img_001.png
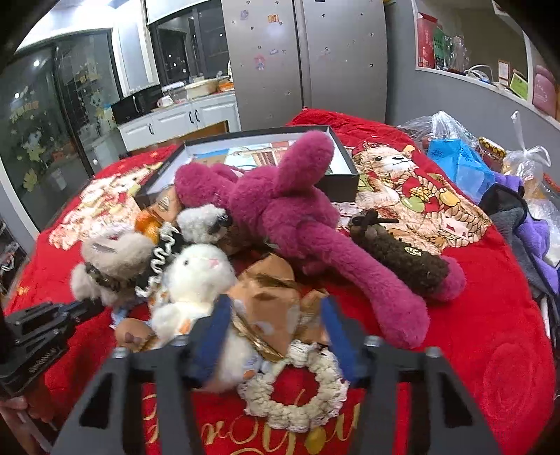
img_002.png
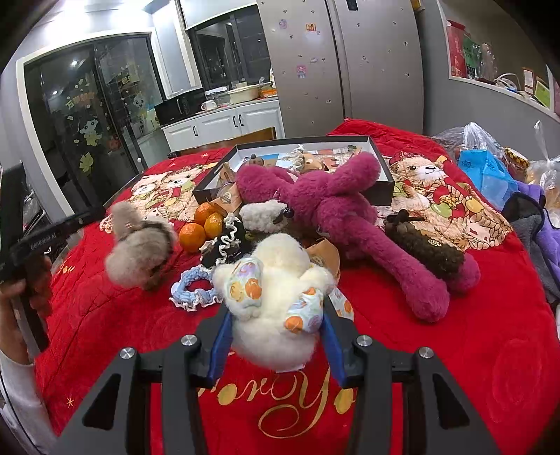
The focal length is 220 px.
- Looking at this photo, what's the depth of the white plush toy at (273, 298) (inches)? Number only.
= 4.2
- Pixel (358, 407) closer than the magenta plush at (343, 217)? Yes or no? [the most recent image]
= yes
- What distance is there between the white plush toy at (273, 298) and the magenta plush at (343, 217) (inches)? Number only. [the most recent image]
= 4.2
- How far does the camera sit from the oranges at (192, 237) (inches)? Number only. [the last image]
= 10.5
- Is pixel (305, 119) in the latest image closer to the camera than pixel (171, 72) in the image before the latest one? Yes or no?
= yes
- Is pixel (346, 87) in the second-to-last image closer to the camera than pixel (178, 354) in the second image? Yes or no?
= no
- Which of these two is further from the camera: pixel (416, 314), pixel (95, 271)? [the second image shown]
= pixel (95, 271)
